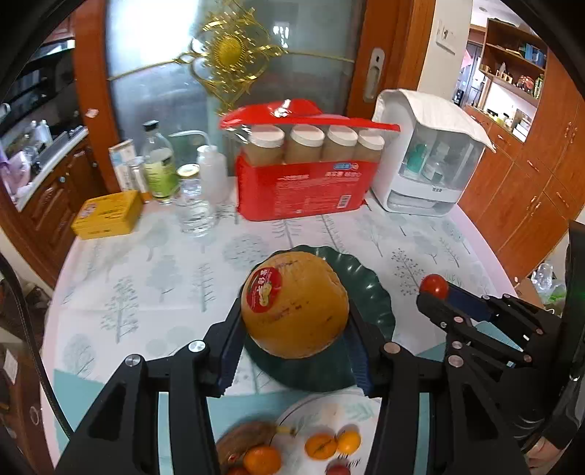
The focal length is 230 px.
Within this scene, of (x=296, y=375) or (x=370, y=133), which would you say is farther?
(x=370, y=133)

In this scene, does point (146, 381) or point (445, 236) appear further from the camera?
point (445, 236)

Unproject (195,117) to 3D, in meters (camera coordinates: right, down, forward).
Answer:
(-0.235, -0.319, 0.450)

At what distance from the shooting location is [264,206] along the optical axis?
0.423 metres

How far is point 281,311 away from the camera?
0.296 feet

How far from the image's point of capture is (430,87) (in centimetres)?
42.4

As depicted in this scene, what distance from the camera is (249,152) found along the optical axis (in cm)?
32.5

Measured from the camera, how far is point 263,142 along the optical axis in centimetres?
31.1

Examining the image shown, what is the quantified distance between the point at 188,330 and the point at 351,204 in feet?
1.359

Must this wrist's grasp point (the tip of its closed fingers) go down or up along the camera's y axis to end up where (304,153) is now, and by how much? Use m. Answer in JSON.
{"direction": "up", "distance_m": 0.189}

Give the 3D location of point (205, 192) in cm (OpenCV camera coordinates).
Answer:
(-18.4, -11.8, 44.9)

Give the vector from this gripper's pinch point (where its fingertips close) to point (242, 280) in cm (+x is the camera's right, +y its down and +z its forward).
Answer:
(-8.1, 2.0, 23.9)

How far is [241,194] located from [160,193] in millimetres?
216

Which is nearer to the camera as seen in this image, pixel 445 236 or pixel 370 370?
pixel 370 370

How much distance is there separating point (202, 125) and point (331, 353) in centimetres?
56.5

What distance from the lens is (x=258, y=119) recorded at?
0.977ft

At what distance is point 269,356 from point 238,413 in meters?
0.094

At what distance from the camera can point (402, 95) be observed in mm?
331

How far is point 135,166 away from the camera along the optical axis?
0.397 metres

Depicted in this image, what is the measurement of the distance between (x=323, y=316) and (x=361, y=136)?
0.376 metres

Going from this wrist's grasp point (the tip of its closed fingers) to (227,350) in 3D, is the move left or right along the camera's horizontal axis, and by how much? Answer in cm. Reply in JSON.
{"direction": "left", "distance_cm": 2.4}

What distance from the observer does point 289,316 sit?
8.8 cm

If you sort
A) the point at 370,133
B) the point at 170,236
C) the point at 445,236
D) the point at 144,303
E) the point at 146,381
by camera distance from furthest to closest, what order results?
the point at 445,236
the point at 170,236
the point at 370,133
the point at 144,303
the point at 146,381

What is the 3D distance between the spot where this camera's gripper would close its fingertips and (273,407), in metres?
0.213

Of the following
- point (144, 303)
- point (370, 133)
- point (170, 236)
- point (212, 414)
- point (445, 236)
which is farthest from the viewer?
point (445, 236)

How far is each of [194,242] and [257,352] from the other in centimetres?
25.0

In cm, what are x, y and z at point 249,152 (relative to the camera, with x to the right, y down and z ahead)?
(-6.6, -14.9, 32.6)
